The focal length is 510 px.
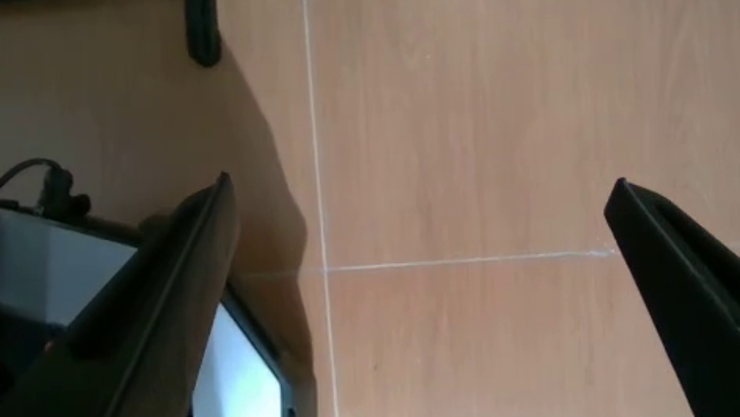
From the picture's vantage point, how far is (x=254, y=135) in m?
0.751

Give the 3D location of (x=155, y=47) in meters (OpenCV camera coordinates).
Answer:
(-0.315, -0.237, 0.764)

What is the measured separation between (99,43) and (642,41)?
786 mm

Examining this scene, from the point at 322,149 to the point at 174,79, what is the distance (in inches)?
9.58

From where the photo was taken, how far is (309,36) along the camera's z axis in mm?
743

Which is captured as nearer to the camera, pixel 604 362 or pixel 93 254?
pixel 93 254

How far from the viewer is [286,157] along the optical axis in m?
0.748

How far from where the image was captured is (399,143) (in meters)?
0.733

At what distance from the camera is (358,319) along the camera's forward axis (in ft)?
2.428

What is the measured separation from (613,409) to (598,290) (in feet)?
0.568

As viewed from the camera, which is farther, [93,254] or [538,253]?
[538,253]

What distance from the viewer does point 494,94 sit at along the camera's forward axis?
0.721m

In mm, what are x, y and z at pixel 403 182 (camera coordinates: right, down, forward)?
(49, -37, 733)

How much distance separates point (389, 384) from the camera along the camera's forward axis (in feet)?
2.415

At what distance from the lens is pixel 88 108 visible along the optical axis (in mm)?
775

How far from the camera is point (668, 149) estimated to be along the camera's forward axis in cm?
70.2

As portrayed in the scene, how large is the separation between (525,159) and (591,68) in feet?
0.513

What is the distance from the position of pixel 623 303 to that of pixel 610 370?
0.098 m

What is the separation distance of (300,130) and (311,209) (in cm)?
11.5

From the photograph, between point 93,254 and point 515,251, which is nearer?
point 93,254

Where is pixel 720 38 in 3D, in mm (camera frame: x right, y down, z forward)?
(488, -237, 693)
